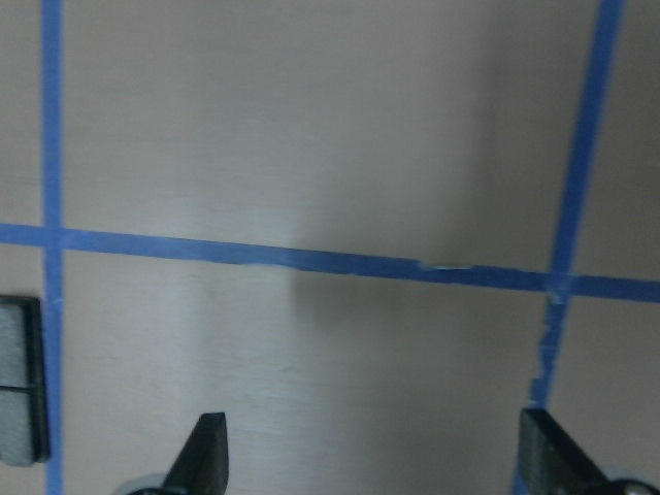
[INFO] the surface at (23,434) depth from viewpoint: 10.0 inches
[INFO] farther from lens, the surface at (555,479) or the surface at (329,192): the surface at (329,192)
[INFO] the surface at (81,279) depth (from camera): 9.5 inches
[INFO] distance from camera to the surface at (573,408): 9.2 inches
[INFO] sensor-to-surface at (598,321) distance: 8.9 inches
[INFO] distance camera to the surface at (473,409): 9.3 inches
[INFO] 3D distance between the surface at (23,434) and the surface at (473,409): 9.3 inches
